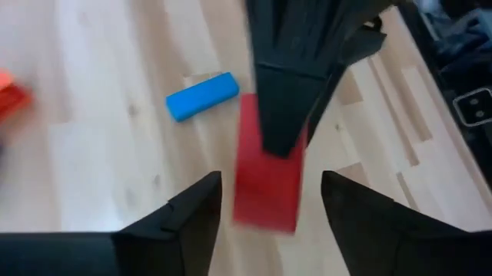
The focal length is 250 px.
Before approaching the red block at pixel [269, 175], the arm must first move 0.1 cm to the left and 0.6 cm up.
